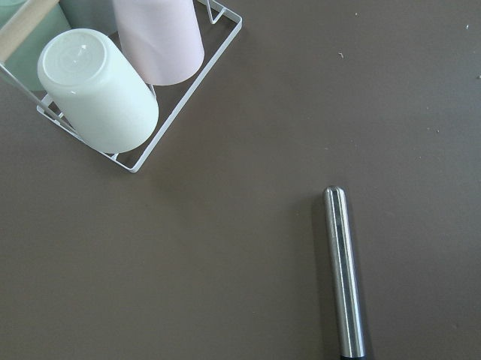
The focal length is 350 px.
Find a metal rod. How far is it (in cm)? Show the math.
Position in the image: (351, 339)
Endpoints: (333, 273), (355, 271)
Apparent size = sqrt((355 - 333)^2 + (273 - 271)^2) = 22 px
True size: about 2.2 cm
Depth = focal length * true size / apparent size = 350 * 2.2 / 22 = 35.0 cm
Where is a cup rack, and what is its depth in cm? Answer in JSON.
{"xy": [46, 106], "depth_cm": 30.4}
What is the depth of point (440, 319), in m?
0.372
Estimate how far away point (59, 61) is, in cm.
24.2
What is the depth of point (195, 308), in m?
0.363
